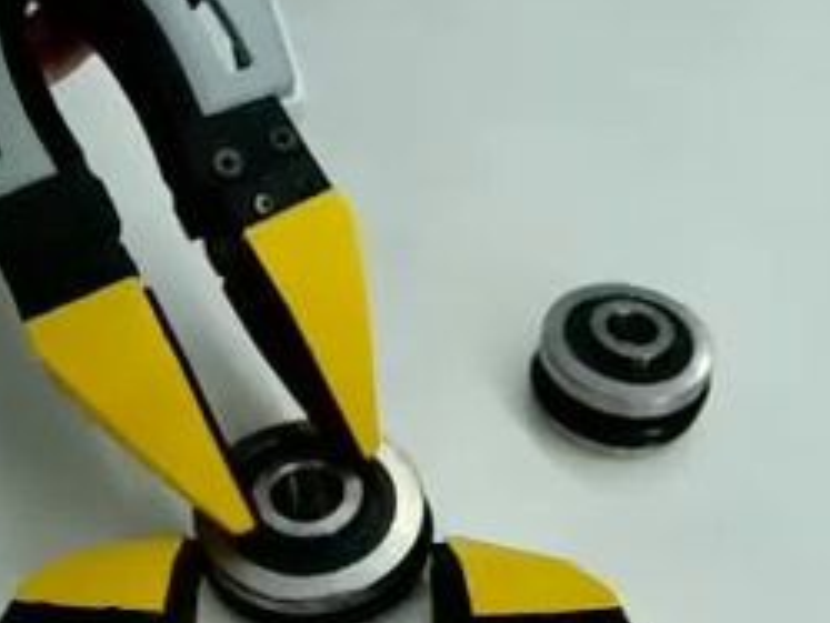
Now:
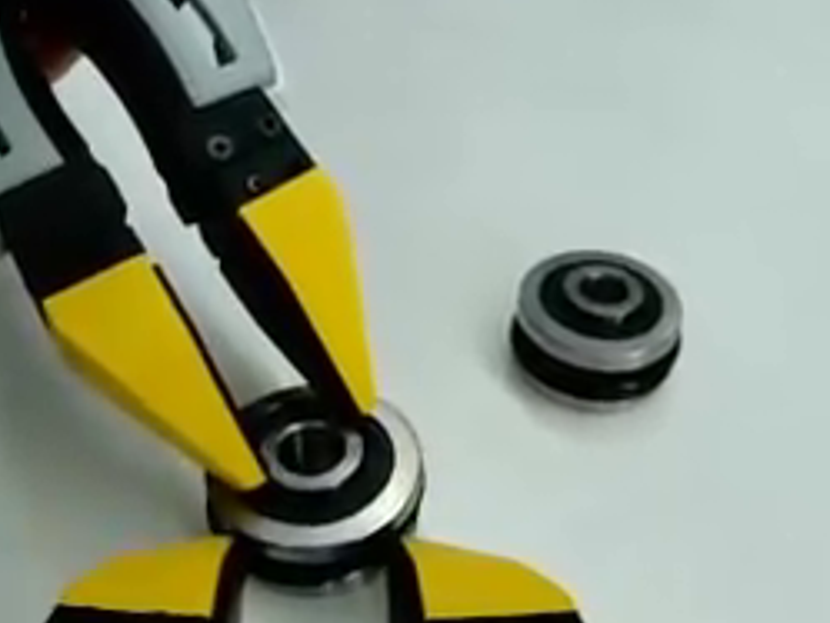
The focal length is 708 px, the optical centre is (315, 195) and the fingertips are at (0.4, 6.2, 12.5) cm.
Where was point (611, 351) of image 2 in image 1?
[636, 395]
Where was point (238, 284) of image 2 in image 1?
[241, 307]
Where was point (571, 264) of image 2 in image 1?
[598, 299]
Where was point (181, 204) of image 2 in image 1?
[187, 217]
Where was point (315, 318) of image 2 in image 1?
[318, 351]
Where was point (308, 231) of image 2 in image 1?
[317, 257]
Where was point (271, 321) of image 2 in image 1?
[273, 349]
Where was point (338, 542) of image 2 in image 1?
[332, 593]
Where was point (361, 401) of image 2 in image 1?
[364, 442]
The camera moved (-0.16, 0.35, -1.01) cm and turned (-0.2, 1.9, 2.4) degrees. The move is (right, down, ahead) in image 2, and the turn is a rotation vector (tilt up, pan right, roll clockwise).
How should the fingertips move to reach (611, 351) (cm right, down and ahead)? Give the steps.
In image 1: (636, 395)
Lens distortion: too large to triangulate
Depth ≈ 14.5 cm
Right of the camera ≈ 6.6 cm
Down from the camera ≈ 3.5 cm
Offset = (right, down, depth) - fingertips = (6.6, 3.5, 14.5) - (0.4, 6.2, 12.5) = (6.2, -2.7, 2.0) cm
Between the fingers? no
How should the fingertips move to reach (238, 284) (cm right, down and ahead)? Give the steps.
In image 1: (241, 307)
Lens distortion: small
Without the rotation = (241, 307) rotated by (0.2, -1.9, -2.4) degrees = (222, 308)
Disparity in y = 308 - 284 = 24 px
Pixels from centre = 308 - 195 = 113 px
Depth = (focal length * move down - pixels from centre * move ahead) / disparity = (708 * 0.35 - 113 * (-1.01)) / 24 = (247.8 - (-114.13)) / 24 = 361.93 / 24 = 15.1 cm
Right of the camera = (x - centre x) * depth / focal length = (238 - 315) * 15.1 / 708 = -1.6 cm
Down from the camera = (y - centre y) * depth / focal length = (284 - 195) * 15.1 / 708 = 1.9 cm
Offset = (right, down, depth) - fingertips = (-1.6, 1.9, 15.1) - (0.4, 6.2, 12.5) = (-2.0, -4.3, 2.6) cm
Between the fingers? no
